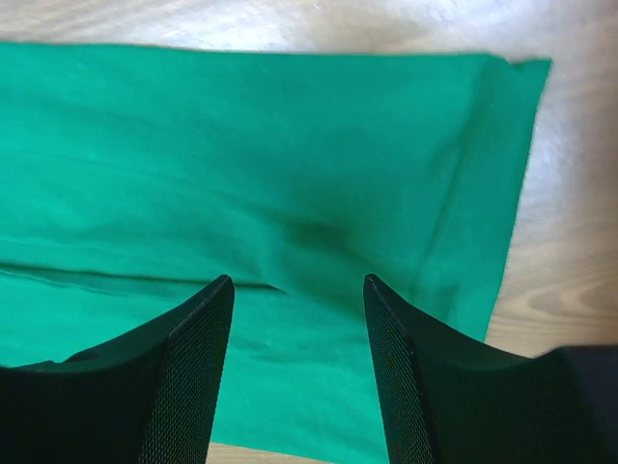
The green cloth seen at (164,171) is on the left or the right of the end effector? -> left
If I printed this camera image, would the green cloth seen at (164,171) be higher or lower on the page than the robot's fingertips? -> higher
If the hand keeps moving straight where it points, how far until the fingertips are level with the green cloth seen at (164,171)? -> about 5.4 centimetres
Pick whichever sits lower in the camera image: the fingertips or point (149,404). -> point (149,404)
